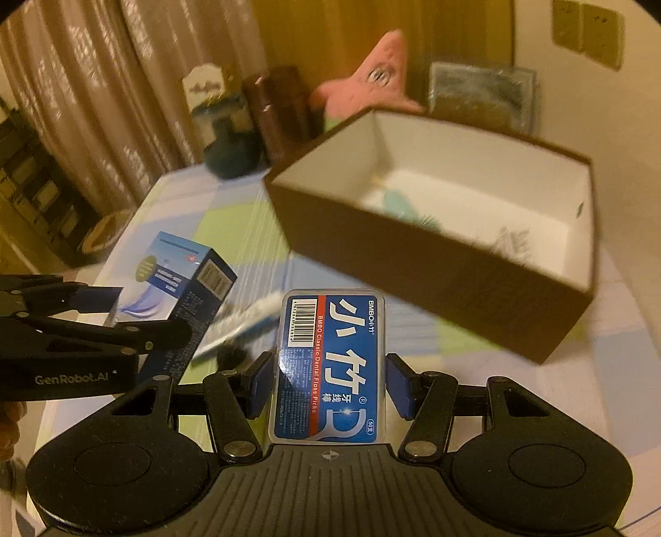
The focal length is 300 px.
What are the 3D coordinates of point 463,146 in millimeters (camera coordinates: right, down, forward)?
(193, -200, 378)

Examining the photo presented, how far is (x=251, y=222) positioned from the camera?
1.545 ft

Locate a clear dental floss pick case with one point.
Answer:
(331, 368)

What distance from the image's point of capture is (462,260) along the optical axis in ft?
0.735

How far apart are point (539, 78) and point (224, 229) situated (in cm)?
63.4

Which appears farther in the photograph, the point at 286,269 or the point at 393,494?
the point at 286,269

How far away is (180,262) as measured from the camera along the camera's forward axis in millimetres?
180

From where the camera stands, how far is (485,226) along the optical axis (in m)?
0.374

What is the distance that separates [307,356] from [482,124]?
0.390 metres

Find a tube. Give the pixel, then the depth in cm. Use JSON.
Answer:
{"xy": [244, 322], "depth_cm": 33.1}

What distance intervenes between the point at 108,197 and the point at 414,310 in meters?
2.143

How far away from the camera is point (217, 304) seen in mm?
194

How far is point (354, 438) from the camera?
110mm

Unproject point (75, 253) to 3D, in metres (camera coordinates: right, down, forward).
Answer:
(-1.694, -0.222, 1.546)

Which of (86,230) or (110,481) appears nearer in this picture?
(110,481)

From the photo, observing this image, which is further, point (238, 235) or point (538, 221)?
point (238, 235)

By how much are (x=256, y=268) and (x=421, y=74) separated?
0.477m

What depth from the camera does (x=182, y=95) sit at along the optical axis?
1195 millimetres

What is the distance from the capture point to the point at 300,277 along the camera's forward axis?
380 mm
